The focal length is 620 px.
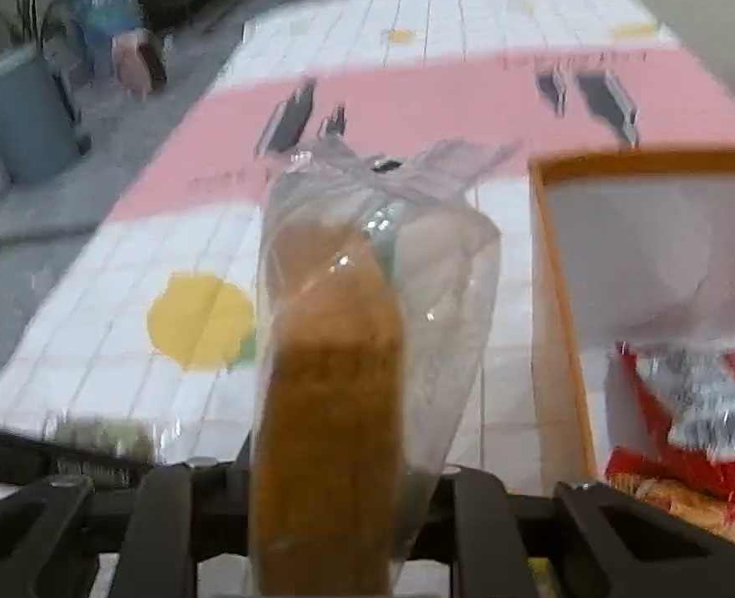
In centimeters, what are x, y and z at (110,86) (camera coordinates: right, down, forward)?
(-104.6, -87.7, 230.9)

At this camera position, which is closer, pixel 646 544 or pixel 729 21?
pixel 646 544

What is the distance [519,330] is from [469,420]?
0.063 m

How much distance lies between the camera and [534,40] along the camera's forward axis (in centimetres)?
66.2

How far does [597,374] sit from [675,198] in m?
0.095

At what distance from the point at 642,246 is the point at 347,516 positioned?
217mm

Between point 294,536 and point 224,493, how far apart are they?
0.67 inches

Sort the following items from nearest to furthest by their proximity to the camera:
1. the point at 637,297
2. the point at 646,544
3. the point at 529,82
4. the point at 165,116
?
the point at 646,544 < the point at 637,297 < the point at 529,82 < the point at 165,116

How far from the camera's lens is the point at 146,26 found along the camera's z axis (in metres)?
2.651

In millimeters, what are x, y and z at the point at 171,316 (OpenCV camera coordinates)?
(-124, 12, 385)

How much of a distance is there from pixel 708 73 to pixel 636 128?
163 millimetres

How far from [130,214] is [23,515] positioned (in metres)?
0.475

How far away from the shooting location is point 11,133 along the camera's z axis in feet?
5.172

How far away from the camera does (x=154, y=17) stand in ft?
9.117

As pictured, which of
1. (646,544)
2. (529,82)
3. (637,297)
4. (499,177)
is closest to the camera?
(646,544)

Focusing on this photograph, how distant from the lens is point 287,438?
7.8 cm

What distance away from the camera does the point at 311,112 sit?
1.976ft

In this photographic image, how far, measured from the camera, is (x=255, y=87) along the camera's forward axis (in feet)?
2.286

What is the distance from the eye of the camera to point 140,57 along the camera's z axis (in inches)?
78.13

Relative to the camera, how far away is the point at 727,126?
0.451m

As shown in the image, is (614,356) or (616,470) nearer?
(616,470)

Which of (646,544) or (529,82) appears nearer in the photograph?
(646,544)

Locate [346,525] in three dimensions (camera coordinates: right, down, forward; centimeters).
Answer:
(-0.3, 3.1, 8.1)
